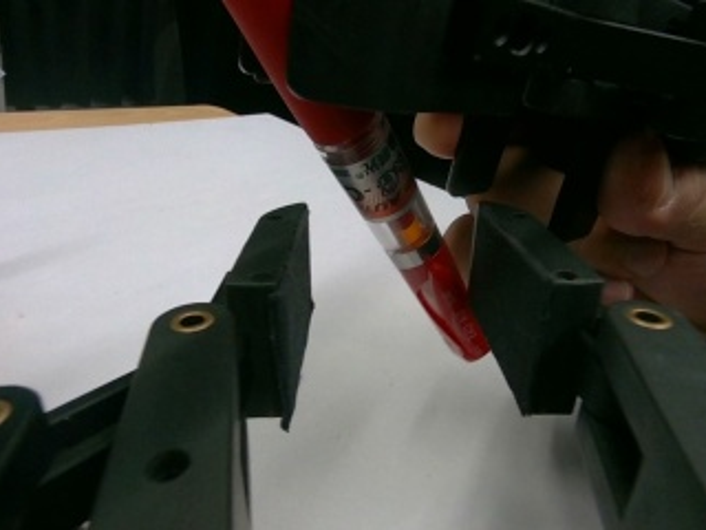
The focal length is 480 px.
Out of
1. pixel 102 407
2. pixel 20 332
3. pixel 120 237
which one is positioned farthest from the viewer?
pixel 120 237

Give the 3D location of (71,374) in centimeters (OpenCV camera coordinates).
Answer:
(-11.8, 4.6, 20.2)

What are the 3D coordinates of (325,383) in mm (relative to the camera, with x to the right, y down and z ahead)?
(-14, 59, 238)

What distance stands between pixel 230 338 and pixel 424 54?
48 mm

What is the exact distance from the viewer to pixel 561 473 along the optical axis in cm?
22.6

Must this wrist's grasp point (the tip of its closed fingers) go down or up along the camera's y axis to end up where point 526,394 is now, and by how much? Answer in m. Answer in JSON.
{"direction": "down", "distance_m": 0.021}

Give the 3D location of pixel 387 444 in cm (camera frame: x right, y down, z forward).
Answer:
(1.5, 8.1, 21.5)

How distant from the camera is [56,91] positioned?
2050mm

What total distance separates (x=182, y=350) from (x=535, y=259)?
0.192ft

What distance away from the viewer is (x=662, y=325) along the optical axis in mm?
71

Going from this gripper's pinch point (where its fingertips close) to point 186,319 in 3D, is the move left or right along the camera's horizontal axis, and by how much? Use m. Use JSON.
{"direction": "left", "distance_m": 0.038}

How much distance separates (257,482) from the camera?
0.597ft

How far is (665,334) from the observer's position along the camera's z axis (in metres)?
0.069

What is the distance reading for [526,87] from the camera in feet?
0.246

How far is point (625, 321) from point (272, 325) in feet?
0.180

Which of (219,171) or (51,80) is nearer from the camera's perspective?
(219,171)

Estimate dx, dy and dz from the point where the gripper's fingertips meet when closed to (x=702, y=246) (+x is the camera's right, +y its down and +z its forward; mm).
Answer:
(83, -7, 15)

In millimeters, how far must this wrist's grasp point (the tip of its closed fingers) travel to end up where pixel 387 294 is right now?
216

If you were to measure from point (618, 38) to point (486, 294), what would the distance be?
5.2cm

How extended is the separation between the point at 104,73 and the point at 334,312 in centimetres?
239.1

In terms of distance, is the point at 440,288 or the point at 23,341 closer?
the point at 440,288

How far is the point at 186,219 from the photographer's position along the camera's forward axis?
0.344 meters

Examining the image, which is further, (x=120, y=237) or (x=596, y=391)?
(x=120, y=237)

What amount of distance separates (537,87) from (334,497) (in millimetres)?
165

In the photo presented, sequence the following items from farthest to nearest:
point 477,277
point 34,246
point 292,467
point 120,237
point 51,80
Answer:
point 51,80, point 120,237, point 34,246, point 292,467, point 477,277

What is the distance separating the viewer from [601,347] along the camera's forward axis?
74mm

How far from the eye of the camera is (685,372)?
61mm
